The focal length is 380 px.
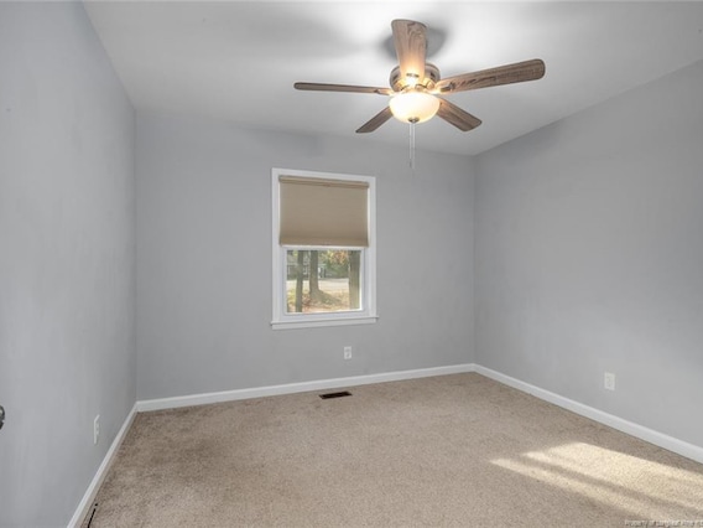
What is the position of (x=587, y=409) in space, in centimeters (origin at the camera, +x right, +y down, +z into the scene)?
(192, 119, 307)

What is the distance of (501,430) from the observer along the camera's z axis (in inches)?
113

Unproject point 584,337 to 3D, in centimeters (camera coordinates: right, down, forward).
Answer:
(194, 61, 313)

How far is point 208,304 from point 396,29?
2.71 meters

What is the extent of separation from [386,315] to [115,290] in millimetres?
2495

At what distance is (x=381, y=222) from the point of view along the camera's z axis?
4.10 meters

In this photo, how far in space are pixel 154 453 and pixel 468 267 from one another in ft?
11.4

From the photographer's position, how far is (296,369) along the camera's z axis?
3.77m

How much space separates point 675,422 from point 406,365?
7.50 feet

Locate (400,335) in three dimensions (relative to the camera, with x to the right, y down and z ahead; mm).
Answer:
(536, 775, 4155)

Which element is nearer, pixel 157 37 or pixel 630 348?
pixel 157 37

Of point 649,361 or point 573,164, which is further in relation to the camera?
point 573,164

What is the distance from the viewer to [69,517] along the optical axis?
69.7 inches

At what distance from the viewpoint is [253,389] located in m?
3.60

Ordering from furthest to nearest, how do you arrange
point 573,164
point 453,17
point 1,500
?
point 573,164 > point 453,17 > point 1,500

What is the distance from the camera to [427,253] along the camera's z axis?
4.28 m

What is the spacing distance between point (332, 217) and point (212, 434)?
7.18 feet

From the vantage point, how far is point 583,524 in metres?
1.82

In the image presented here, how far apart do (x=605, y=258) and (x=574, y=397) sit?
120 cm

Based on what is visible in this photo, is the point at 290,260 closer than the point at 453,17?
No

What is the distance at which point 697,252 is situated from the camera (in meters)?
2.39

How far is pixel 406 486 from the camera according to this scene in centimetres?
216

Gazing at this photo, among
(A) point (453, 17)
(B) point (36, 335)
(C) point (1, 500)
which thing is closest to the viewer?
(C) point (1, 500)
